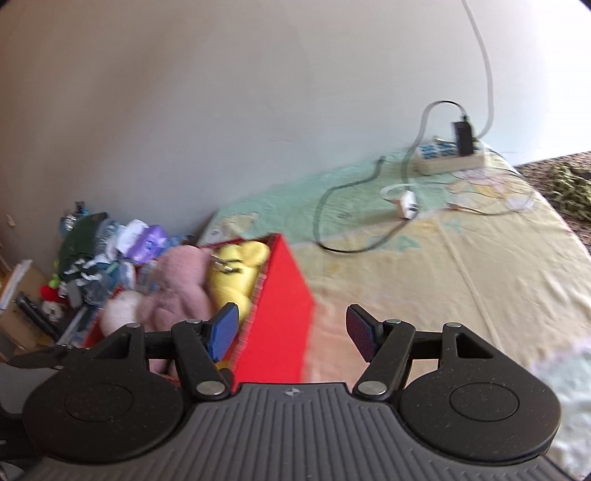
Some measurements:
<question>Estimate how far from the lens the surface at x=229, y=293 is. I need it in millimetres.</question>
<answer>I'd say 239 mm.</answer>
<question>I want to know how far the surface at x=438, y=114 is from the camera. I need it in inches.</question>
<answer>The camera is 22.2 in from the surface at x=438, y=114.</answer>
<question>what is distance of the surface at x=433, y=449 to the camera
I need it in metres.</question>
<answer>0.036 m.</answer>
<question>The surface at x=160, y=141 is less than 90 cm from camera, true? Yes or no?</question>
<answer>Yes.</answer>
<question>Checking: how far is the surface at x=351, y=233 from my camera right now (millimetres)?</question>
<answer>470 mm, roughly.</answer>
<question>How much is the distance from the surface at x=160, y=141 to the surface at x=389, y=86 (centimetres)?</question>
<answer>Looks like 62.3 cm.</answer>
